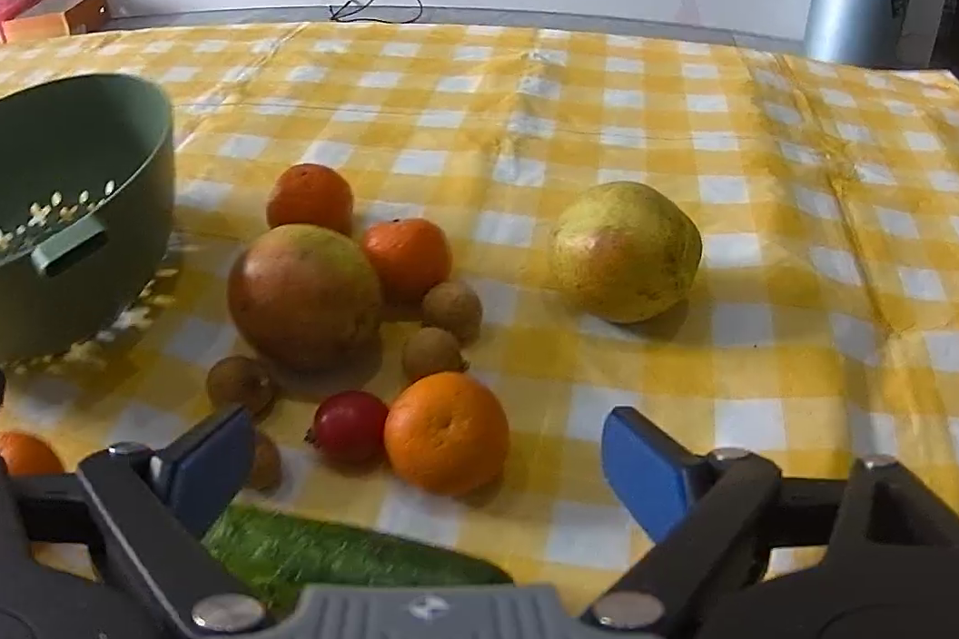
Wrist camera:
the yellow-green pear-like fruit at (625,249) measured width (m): 0.069
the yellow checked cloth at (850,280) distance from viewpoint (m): 0.320
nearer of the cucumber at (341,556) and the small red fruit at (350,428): cucumber
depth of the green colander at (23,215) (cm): 39.7
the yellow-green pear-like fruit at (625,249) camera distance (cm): 27.9
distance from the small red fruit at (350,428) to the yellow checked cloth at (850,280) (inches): 10.7
